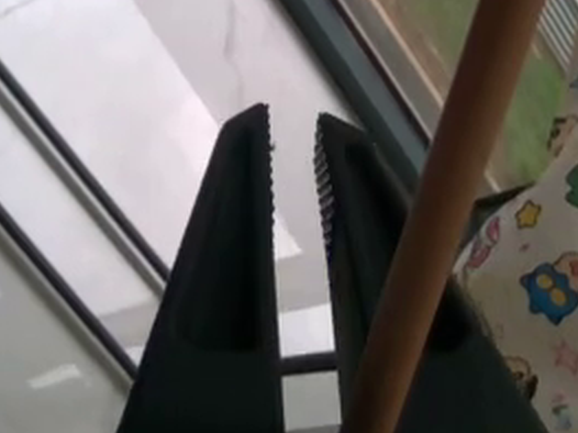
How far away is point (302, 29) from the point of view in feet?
4.482

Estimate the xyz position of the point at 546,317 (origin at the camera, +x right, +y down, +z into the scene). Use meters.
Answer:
(0.188, 0.073, 0.550)

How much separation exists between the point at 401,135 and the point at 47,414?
0.827 m

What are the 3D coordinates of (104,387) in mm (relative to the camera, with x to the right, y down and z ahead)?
(-258, 237, 993)

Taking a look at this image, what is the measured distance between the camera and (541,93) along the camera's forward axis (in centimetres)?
127.9

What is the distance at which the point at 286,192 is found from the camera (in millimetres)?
1267

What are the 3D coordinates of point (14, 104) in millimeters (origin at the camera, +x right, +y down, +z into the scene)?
(-394, -160, 979)

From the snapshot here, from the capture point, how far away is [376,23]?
136.8 cm

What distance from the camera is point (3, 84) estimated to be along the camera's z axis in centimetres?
97.0

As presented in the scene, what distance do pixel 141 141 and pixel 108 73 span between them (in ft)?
0.392

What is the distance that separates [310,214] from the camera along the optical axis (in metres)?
1.285

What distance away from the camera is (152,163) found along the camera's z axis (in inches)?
43.80

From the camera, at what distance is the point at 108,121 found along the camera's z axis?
1.073 meters

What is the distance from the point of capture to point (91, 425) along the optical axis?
3.189ft

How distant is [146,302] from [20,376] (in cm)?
20.9
